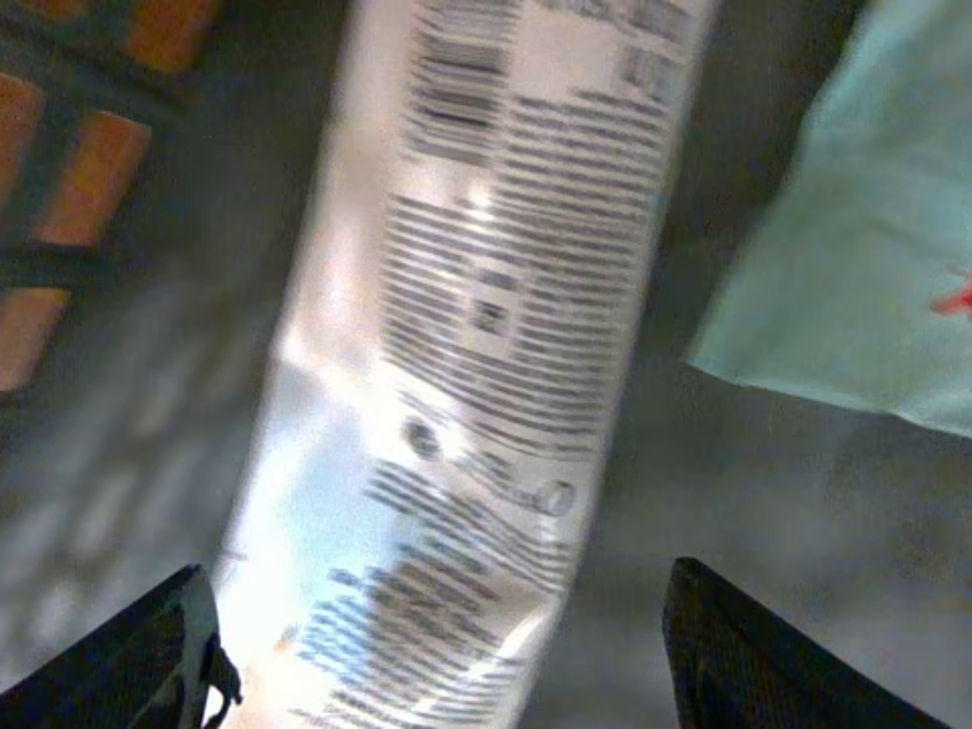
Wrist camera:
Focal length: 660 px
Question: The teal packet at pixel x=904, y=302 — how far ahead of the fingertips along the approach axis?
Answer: 2.7 cm

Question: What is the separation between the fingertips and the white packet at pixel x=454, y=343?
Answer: 4.6 cm

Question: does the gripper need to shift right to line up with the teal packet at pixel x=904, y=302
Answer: yes

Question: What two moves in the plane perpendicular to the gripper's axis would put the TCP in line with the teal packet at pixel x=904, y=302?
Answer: right: 7.4 cm; up: 3.6 cm

